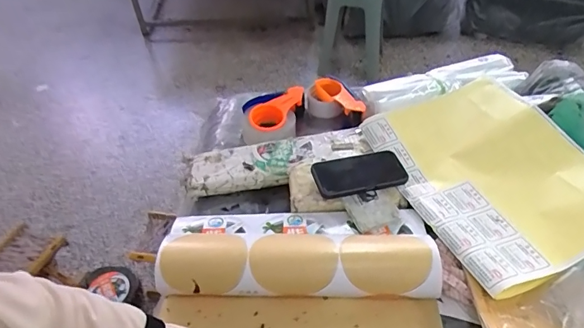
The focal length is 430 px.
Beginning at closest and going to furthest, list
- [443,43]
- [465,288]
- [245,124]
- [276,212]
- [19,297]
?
[19,297], [465,288], [276,212], [245,124], [443,43]

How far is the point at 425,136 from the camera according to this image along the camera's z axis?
83.2 centimetres

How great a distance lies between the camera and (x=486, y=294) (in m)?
0.607

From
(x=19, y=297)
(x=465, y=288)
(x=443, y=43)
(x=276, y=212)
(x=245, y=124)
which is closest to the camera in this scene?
(x=19, y=297)

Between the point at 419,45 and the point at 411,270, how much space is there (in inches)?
85.01

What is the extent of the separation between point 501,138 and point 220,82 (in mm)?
1844

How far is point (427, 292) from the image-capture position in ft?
2.059

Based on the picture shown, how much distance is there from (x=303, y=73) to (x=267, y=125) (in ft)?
5.668

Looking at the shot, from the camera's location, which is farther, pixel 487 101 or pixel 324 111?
pixel 324 111

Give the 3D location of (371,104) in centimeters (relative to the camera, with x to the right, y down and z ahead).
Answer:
(17.6, -13.4, 95.1)

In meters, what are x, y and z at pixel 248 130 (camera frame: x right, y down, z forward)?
(-0.099, -0.076, 0.958)

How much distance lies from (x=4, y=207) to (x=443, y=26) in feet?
8.383

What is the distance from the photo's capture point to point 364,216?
2.346 ft

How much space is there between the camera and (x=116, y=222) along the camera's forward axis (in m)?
1.752

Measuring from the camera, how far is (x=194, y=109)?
86.03 inches

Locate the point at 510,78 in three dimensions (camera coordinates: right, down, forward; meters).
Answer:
(0.504, -0.198, 0.983)

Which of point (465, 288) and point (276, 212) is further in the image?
point (276, 212)

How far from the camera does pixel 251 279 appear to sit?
0.656 m

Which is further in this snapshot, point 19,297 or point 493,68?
point 493,68

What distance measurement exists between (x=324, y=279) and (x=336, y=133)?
337 mm

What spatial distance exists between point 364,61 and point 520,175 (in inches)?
67.73

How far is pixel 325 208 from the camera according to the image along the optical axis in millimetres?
750

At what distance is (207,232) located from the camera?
0.726 m
